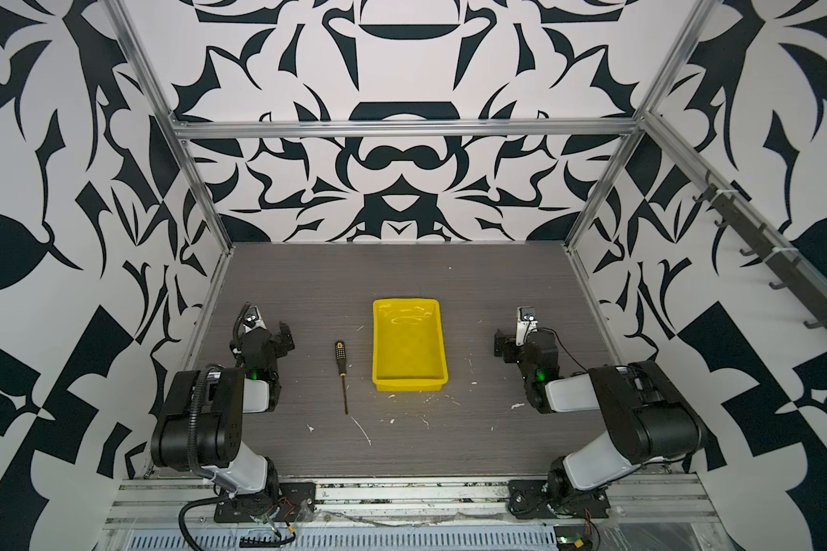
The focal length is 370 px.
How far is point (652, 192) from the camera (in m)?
0.918
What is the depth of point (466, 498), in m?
0.765
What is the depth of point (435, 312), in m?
0.990
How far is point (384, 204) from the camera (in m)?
1.164
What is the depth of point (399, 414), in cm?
87.4
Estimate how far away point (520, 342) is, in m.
0.861
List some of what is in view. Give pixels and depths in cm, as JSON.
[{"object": "yellow plastic bin", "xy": [409, 352], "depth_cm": 97.1}]
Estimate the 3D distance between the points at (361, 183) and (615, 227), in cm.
75.3
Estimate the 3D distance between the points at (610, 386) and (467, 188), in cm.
75.7
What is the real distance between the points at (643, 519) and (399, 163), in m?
1.001
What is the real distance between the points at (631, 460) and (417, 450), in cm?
45.4
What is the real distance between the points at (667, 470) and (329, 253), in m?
1.067
